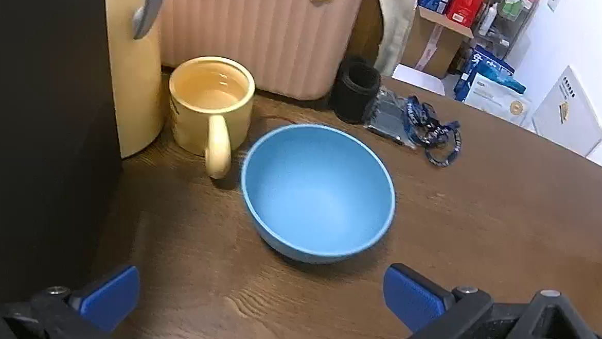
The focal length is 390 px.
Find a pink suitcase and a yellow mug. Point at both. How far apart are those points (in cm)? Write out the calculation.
Pink suitcase: at (270, 1), depth ≈ 41.6 cm
Yellow mug: at (211, 89), depth ≈ 47.2 cm
Offset in the image plane ≈ 12.0 cm
Depth offset = 47.2 - 41.6 = 5.6 cm
Total distance = √(offset in the image plane² + depth offset²) = √(12.0² + 5.6²) = 13.2 cm
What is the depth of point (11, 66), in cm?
16.6
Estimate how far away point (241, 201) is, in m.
0.43
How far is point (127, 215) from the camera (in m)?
0.40
